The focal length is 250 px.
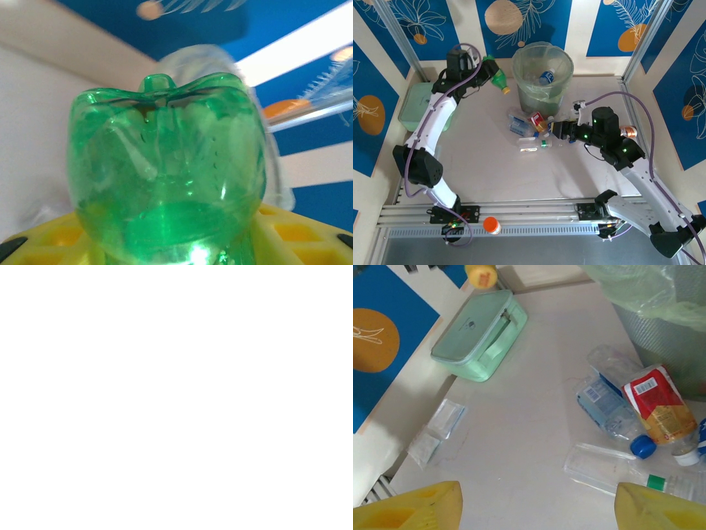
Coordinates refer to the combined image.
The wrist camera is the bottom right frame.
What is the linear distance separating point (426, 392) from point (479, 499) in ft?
1.422

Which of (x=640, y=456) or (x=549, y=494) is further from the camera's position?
(x=549, y=494)

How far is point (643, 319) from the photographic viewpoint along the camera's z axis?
274mm

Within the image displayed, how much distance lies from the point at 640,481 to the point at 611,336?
0.316 meters

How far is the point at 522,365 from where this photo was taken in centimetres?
64.3

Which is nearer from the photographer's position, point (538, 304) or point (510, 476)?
point (510, 476)

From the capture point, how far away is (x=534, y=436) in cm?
50.0

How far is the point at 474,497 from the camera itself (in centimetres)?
50.4

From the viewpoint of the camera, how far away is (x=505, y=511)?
0.448m

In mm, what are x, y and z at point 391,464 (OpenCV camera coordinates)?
(-412, 201, 760)

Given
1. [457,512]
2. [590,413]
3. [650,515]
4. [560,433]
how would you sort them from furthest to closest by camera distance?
1. [560,433]
2. [590,413]
3. [457,512]
4. [650,515]

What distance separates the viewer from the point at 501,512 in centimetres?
45.3

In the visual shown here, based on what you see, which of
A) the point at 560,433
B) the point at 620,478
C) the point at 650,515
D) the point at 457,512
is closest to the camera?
the point at 650,515

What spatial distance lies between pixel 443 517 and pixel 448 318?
0.818 metres

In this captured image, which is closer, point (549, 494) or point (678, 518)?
point (678, 518)

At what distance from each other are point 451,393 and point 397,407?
0.159 meters

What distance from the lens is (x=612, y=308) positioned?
0.568 meters

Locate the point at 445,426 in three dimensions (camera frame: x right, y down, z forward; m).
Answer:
(-0.224, 0.077, 0.680)

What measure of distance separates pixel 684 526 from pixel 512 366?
611 mm

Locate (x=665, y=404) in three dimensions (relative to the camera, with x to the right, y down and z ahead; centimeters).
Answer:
(16.4, 0.9, 30.0)

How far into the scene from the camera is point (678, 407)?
0.300 meters

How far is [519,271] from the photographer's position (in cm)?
82.1

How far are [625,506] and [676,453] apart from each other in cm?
28.9
